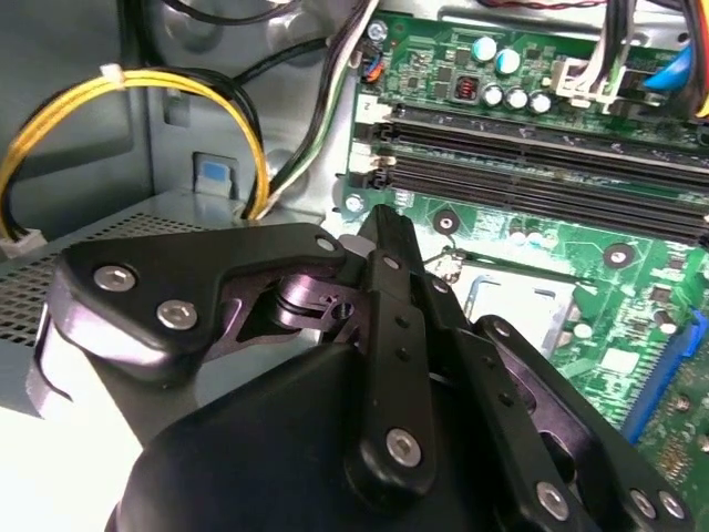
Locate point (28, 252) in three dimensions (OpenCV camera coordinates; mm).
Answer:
(-116, -4, 155)

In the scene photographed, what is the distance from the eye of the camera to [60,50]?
6.61 inches

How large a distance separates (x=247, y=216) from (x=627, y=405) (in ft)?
0.687

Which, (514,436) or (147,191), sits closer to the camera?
(514,436)

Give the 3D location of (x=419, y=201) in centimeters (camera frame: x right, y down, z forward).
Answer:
(3.0, -2.8, 20.0)

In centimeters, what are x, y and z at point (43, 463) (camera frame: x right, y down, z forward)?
(-7.0, 4.5, 9.8)

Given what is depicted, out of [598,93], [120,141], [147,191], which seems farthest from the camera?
[147,191]

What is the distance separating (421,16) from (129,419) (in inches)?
6.94

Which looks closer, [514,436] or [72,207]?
[514,436]

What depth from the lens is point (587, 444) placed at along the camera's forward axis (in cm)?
9.4

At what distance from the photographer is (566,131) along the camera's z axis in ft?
0.551

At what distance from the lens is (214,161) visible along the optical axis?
9.00 inches

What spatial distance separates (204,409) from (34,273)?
11.8 cm

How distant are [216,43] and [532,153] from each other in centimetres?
14.9

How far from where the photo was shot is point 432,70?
6.94 inches

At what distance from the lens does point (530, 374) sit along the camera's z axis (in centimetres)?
10.8

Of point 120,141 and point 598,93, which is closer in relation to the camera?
point 598,93

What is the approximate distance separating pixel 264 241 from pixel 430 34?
0.121 metres

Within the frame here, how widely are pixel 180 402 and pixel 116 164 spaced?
184 millimetres

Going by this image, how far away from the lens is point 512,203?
0.186 m

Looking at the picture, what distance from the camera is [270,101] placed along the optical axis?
206 mm

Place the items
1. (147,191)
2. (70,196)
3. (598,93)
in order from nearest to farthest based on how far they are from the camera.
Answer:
(598,93), (70,196), (147,191)

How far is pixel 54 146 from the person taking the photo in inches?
6.85
